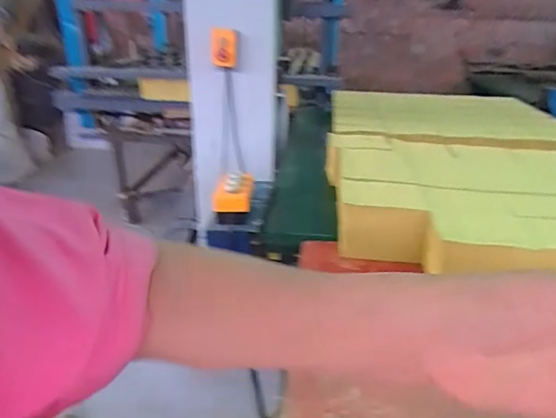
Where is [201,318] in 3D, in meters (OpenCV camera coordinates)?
(-0.052, 0.074, 0.293)

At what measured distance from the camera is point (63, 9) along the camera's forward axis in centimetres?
195.5

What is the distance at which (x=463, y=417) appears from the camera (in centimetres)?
52.8

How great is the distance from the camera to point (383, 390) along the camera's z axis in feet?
1.847

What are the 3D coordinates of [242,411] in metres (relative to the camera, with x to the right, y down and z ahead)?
(-0.114, 0.660, 1.423)

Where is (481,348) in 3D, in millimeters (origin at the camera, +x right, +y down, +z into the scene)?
(104, 72, 223)

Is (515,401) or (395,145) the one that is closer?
(515,401)

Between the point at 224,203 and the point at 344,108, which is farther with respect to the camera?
the point at 344,108

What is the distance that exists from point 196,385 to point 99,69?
4.771ft

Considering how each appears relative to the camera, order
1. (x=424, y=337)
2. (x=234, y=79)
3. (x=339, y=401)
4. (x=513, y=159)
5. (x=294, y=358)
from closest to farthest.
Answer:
1. (x=424, y=337)
2. (x=294, y=358)
3. (x=339, y=401)
4. (x=513, y=159)
5. (x=234, y=79)

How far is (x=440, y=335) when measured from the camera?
22.6 cm

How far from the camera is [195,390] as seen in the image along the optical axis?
1473 millimetres

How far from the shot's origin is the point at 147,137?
2.562 metres

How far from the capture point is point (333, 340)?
0.251 m

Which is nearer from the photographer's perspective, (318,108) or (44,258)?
(44,258)

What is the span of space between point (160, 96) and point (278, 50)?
2.023 feet

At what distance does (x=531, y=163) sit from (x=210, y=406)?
1230 millimetres

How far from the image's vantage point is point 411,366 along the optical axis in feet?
0.778

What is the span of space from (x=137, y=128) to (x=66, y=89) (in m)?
0.437

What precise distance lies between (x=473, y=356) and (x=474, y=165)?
1107 mm

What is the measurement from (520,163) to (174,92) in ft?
4.604

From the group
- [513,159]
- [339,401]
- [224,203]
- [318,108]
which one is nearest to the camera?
[339,401]

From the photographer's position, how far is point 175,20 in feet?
7.888
